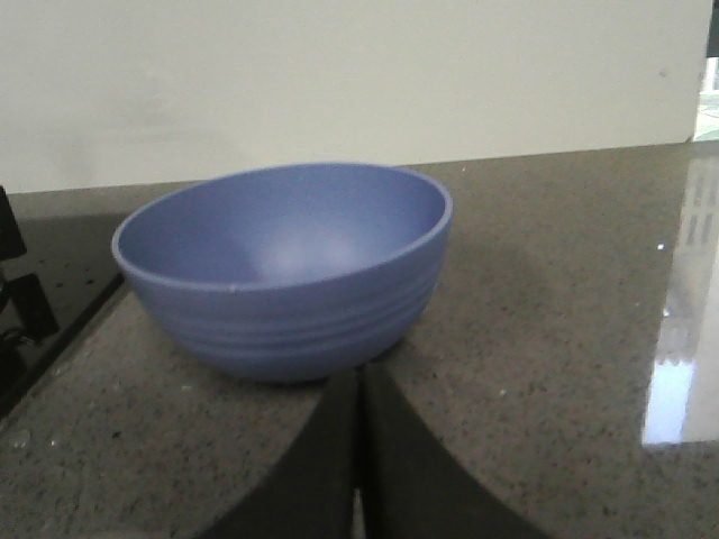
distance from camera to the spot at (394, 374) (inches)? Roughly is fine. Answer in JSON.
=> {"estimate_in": 10}
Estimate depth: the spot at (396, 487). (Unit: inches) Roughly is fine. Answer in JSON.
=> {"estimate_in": 3}
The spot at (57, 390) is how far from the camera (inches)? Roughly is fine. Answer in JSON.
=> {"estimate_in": 10}
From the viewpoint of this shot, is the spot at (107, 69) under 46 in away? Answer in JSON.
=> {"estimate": true}
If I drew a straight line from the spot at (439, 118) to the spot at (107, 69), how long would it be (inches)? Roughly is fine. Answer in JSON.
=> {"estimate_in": 13}
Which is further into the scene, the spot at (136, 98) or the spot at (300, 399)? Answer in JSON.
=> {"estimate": "spot at (136, 98)"}
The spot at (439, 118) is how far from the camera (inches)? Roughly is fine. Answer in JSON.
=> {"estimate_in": 21}
